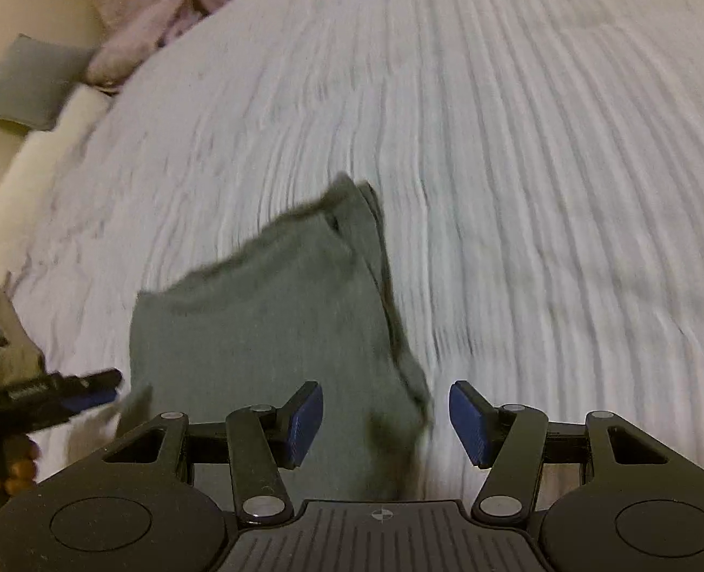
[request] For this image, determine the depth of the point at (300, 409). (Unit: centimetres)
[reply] ~11.1 cm
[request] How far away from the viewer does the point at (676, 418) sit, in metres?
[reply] ~0.111 m
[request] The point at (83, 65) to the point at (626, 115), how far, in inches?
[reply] ~56.7 in
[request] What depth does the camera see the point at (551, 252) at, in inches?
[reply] ~6.6 in
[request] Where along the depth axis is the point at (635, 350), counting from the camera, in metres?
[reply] ~0.130 m
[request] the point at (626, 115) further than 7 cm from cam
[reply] yep
